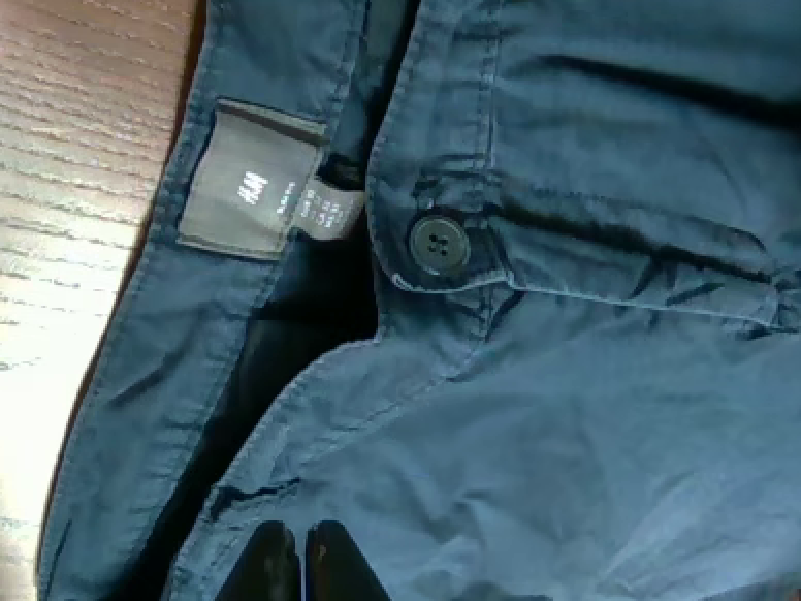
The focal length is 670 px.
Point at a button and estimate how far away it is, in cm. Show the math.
Location: (440, 246)
Opposite edges: (434, 274), (445, 217)
Span in pixels = sqrt((445 - 434)**2 + (274 - 217)**2) = 58 px
True span ~ 1.6 cm
Depth = focal length * true span / span in pixels = 670 * 1.6 / 58 = 18.5 cm
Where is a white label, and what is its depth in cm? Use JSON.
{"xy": [267, 201], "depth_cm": 18.4}
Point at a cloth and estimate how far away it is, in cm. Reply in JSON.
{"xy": [566, 399], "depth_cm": 26.2}
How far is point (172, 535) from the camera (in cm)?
22.8
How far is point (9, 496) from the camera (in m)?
0.215
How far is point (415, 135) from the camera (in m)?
0.177
